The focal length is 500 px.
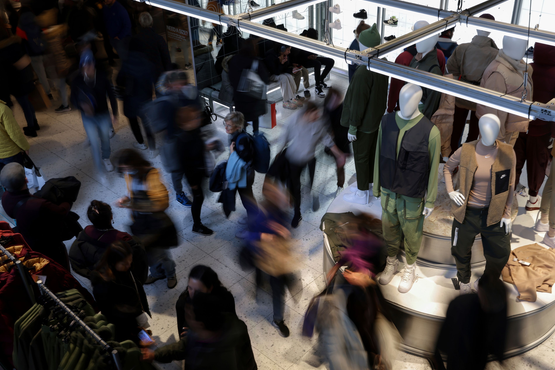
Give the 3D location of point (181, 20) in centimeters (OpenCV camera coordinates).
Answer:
(-155, -266, 804)

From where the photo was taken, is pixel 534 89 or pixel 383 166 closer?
pixel 383 166

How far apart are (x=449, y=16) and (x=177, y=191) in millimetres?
3707

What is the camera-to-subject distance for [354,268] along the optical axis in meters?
3.31

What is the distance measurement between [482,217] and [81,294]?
307 cm

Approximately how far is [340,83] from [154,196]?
581 cm

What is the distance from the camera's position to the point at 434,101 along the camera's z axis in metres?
5.01

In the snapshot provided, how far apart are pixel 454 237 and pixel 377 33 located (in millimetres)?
2186

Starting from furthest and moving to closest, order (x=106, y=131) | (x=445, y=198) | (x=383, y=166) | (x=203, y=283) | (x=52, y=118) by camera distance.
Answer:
(x=52, y=118) > (x=106, y=131) > (x=445, y=198) > (x=383, y=166) > (x=203, y=283)

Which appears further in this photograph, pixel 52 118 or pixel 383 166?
pixel 52 118

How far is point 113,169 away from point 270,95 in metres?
3.19

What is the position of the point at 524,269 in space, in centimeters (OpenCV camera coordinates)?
(205, 70, 413)

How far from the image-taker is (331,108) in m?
5.47

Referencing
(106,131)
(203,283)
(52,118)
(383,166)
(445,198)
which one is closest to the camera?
(203,283)

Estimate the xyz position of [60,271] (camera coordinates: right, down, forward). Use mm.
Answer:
(-1664, 664, 3806)

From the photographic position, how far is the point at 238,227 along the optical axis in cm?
570

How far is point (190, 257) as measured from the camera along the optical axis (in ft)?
17.3

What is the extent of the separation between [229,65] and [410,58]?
2.20 metres

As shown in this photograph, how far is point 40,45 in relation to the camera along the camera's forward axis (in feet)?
25.9

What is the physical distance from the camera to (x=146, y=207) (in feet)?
13.9

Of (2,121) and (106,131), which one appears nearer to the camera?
(2,121)

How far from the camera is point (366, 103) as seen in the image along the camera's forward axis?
188 inches

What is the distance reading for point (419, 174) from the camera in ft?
12.2
